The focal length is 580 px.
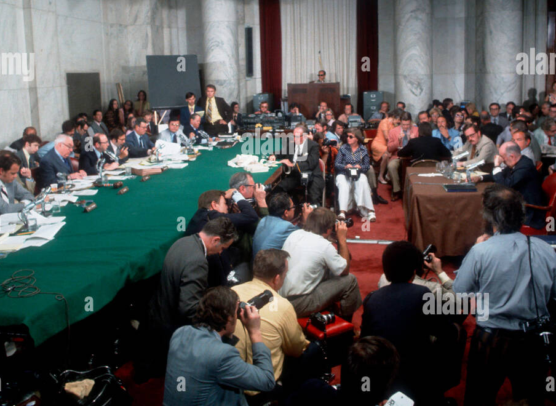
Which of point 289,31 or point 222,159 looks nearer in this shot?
point 222,159

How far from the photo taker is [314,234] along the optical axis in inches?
166

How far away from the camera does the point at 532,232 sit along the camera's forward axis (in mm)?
5773

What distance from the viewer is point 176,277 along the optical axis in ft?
12.3

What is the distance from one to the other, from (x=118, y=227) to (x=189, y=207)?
0.82 metres

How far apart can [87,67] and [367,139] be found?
5.90 meters

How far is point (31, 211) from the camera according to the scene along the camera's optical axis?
4887mm

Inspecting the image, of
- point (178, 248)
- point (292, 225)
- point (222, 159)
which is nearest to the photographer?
point (178, 248)

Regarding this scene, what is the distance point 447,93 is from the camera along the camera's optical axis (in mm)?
13568

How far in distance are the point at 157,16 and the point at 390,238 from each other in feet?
29.2

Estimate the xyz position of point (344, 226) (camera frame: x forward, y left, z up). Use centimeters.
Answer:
(458, -52, -18)

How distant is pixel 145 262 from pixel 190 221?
32.5 inches

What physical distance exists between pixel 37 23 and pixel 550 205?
27.2 ft

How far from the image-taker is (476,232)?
5962 mm

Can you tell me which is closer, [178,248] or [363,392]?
[363,392]

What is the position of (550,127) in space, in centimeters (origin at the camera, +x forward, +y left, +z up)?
(834, -393, 109)

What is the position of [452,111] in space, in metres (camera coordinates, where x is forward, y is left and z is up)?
(11.77, -3.57, 1.87)

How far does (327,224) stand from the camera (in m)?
4.43

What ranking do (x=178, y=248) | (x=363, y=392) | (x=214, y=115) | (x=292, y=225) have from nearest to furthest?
1. (x=363, y=392)
2. (x=178, y=248)
3. (x=292, y=225)
4. (x=214, y=115)

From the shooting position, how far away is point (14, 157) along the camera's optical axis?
4.93 meters

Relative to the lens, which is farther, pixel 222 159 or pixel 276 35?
pixel 276 35

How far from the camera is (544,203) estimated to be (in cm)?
606

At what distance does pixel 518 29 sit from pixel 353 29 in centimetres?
381
